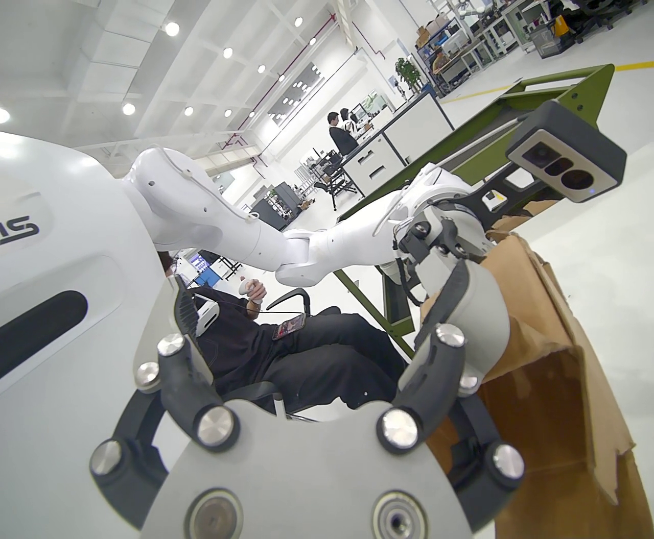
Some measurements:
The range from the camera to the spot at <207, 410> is 6.2 cm.
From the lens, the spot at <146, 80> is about 394.4 cm away.
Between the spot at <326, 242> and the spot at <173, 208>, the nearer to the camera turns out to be the spot at <173, 208>.
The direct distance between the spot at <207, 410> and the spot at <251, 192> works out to 617.0 cm.
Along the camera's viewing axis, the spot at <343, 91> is 553.6 cm out.
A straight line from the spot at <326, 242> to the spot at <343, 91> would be 648.6 cm long.
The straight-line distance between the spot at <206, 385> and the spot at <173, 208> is 30.0 cm.
